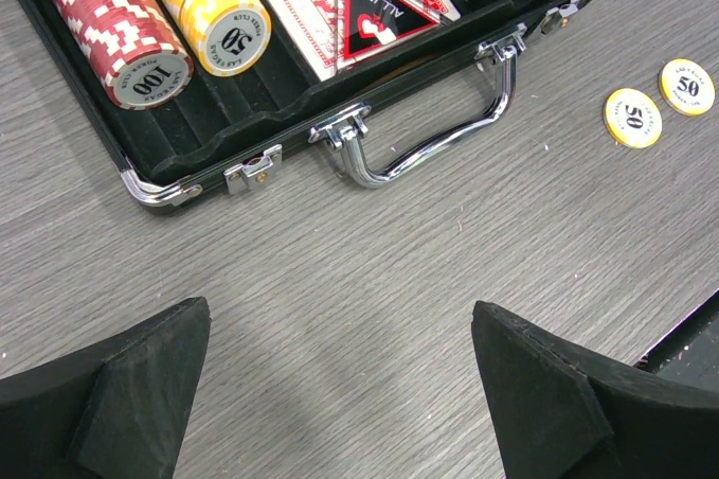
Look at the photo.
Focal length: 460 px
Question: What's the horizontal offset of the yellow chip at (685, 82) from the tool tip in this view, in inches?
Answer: Right: 8.9 in

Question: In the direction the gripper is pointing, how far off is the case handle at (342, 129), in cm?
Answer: 10.0 cm

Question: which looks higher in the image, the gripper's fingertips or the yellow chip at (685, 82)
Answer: The yellow chip at (685, 82)

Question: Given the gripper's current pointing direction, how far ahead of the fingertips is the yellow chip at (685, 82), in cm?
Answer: 19.7 cm

